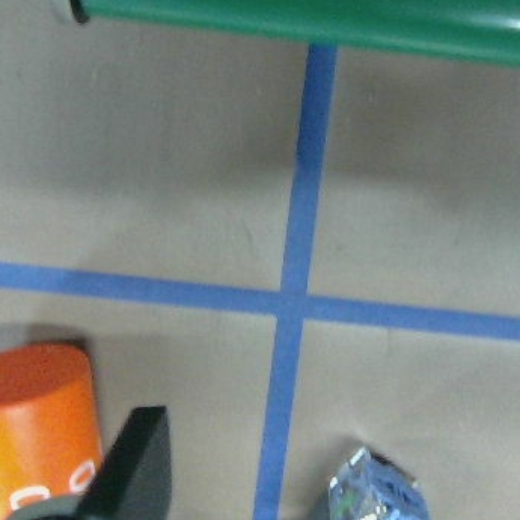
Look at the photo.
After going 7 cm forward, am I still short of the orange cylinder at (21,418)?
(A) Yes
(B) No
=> (B)
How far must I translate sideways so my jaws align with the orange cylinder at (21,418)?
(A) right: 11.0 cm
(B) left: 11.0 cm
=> (B)
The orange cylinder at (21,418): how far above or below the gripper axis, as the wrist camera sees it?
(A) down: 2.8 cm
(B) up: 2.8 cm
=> (A)
